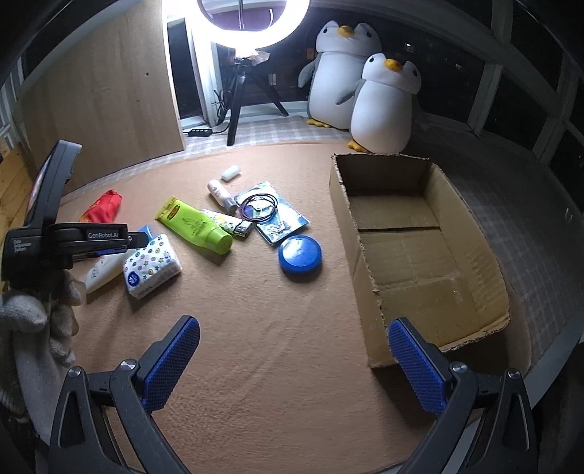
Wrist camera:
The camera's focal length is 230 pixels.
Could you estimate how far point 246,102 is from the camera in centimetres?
51.2cm
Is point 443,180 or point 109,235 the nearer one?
point 109,235
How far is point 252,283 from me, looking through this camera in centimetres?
25.3cm
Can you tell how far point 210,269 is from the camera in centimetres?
26.3cm
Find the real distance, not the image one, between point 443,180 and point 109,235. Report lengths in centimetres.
41.0cm
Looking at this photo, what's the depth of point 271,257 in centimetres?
27.1cm
